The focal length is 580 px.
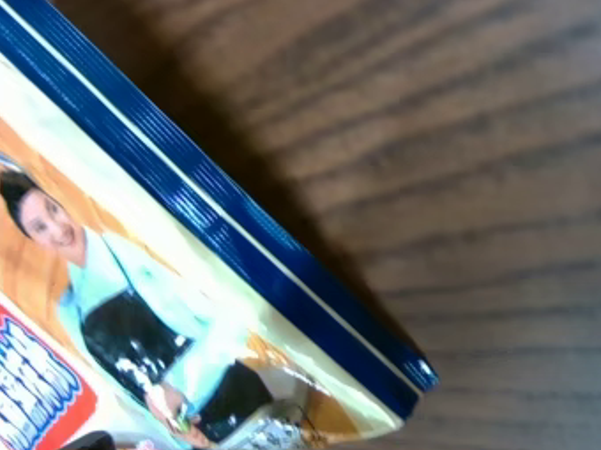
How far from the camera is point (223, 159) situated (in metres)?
0.141

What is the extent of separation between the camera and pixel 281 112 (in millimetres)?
124

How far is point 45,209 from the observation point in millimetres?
139

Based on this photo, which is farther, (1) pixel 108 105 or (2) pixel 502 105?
(1) pixel 108 105

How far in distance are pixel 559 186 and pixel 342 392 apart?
0.202ft

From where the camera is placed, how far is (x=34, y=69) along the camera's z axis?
0.400 feet

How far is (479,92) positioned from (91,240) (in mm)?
90

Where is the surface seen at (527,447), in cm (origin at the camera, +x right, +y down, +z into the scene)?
(4.9, 4.8, 11.6)

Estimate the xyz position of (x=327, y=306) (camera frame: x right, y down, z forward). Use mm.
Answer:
(6, 17, 122)

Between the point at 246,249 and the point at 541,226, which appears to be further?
the point at 246,249

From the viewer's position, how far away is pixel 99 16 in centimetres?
14.9

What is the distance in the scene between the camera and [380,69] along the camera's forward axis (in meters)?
0.106

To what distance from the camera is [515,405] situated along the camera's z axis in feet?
0.373

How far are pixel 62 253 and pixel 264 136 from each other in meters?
0.055

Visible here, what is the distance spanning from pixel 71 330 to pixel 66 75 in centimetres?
6.5

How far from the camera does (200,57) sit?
0.133m

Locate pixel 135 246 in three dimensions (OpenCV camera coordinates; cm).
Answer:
(-3.4, 0.5, 12.8)

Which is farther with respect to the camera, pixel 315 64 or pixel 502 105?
pixel 315 64

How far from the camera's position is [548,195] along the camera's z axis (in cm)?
9.3

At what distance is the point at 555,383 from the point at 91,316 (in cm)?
10.8

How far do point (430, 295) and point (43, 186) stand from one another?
0.088 m
